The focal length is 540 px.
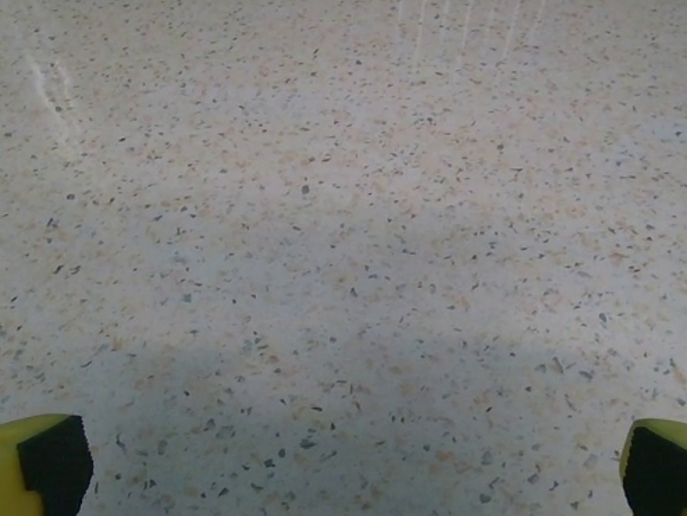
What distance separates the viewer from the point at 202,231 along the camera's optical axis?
21.7 centimetres

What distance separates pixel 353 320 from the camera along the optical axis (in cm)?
19.2

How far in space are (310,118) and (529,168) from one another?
106 millimetres

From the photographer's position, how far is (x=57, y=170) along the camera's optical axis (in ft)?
0.782

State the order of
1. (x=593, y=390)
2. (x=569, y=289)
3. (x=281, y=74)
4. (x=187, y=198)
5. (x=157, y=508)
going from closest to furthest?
1. (x=157, y=508)
2. (x=593, y=390)
3. (x=569, y=289)
4. (x=187, y=198)
5. (x=281, y=74)

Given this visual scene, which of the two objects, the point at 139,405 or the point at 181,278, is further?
the point at 181,278

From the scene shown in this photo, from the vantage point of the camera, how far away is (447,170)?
24.3 cm

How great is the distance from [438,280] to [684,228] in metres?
0.110

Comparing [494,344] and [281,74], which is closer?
[494,344]

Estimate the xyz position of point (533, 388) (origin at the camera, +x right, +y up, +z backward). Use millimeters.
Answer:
(62, -42, -176)

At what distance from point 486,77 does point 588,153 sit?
0.074 meters

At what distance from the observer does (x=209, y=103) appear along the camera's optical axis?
0.894 ft

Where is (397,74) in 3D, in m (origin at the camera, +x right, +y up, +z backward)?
(0.029, 0.100, -0.292)

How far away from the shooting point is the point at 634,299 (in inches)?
7.84

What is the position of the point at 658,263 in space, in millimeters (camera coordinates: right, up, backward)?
(123, -2, -211)

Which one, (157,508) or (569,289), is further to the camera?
(569,289)

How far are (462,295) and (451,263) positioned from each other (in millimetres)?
15

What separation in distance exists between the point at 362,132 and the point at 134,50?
0.483ft

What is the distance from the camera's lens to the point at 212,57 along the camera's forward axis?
30.1 centimetres

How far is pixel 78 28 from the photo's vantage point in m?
0.320

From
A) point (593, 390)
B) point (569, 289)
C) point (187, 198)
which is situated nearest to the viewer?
point (593, 390)

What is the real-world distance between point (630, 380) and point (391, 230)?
10.0 centimetres

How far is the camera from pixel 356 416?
0.169m
